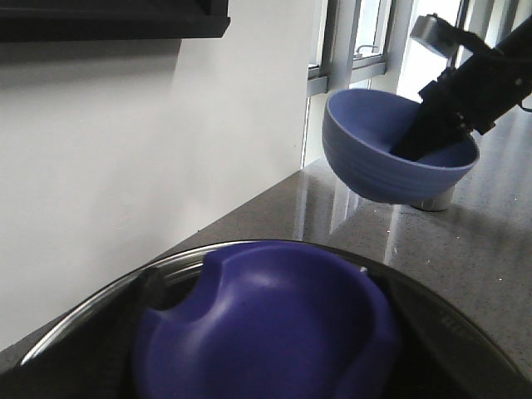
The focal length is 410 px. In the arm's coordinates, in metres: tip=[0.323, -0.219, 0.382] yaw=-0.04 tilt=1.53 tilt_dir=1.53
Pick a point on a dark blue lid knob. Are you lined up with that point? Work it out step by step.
Dark blue lid knob: pixel (266, 324)
Where the gripper would land if lowered vertically: (265, 299)
Error right in the image ≈ 0.000 m
Error up in the image ≈ -0.020 m
Image right, in the arm's axes = (cos(yaw), sin(yaw)) = (cos(-0.04), sin(-0.04)) = (0.999, -0.040)
Image up, in the arm's axes = (-sin(yaw), cos(yaw)) = (0.040, 0.999)
Move = error right × image right + error up × image up = 0.000 × (0.999, -0.040) + (-0.020) × (0.040, 0.999) = (-0.001, -0.020) m
Goal = tip + move = (0.323, -0.219) + (-0.001, -0.020) = (0.322, -0.239) m
Distance to move = √((-0.001)² + (-0.020)²) = 0.02002 m
Lined up (within 0.02 m)? 0.02002 ≥ 0.02, so no
